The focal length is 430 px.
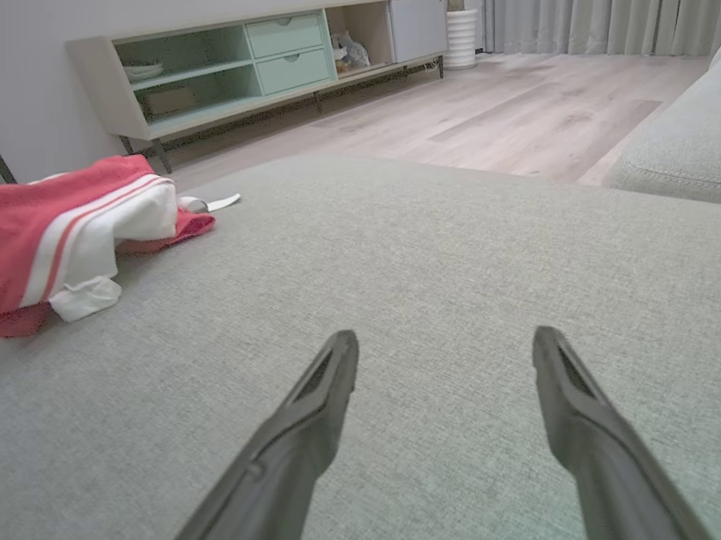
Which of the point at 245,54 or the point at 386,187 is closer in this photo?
the point at 386,187

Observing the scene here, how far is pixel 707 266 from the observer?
215 millimetres

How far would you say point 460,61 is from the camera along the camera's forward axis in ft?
10.321

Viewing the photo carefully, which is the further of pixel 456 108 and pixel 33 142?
pixel 456 108

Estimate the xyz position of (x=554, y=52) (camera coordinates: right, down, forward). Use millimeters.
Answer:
(1507, -1714, 3311)

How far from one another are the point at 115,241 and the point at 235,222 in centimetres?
9.3

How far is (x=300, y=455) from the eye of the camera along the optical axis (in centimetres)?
7.3

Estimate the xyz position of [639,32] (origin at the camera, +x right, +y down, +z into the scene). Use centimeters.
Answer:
(193.1, -168.0, 283.8)

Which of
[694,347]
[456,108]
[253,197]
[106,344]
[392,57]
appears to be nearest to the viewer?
[694,347]

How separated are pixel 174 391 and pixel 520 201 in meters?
0.274

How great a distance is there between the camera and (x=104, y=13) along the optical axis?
1.980 metres

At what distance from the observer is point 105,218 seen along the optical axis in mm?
323

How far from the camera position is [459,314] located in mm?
225

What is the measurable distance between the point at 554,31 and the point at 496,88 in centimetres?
128.0

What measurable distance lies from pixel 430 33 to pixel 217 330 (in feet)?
9.685

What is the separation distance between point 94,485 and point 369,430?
0.125m

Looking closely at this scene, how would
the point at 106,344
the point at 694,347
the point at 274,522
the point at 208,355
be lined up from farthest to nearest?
the point at 106,344
the point at 208,355
the point at 694,347
the point at 274,522

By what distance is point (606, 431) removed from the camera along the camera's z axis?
0.218ft

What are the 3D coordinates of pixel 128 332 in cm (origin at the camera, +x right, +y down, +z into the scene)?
(-14.1, 3.9, 29.2)

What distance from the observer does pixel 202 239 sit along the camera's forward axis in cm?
38.4

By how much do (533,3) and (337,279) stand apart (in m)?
3.853

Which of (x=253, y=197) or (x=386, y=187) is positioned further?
(x=253, y=197)

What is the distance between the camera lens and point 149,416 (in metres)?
0.226
